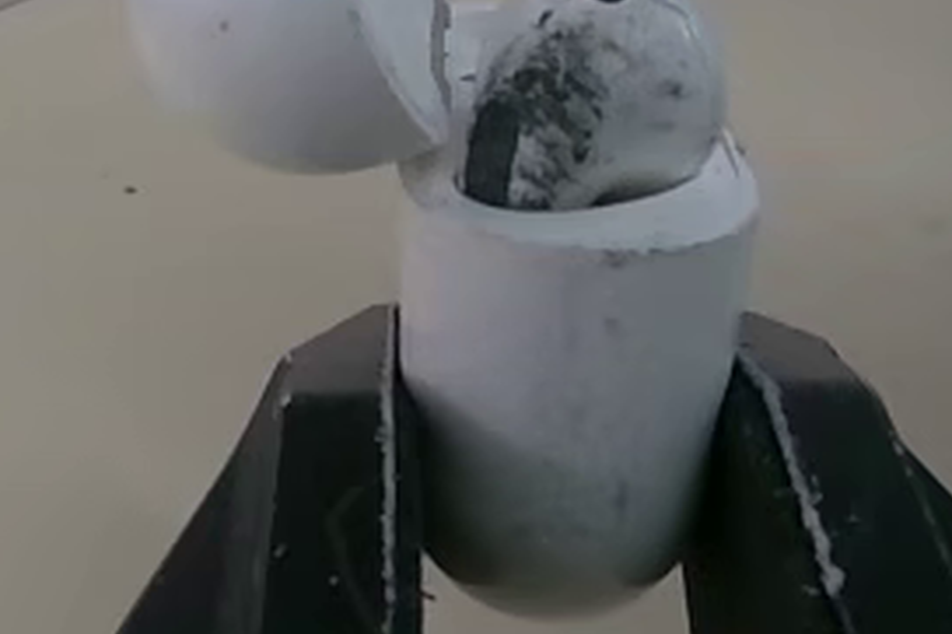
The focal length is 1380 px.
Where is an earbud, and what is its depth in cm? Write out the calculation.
Pixel: (607, 89)
Opposite edges: (481, 82), (722, 82)
Size in pixels = 722 − 481 = 241 px
True size ≈ 1.3 cm
Depth = focal length × true size / size in pixels = 1380 × 1.3 / 241 = 7.4 cm
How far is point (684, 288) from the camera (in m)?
0.073
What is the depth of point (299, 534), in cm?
6.8
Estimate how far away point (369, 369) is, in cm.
8.1
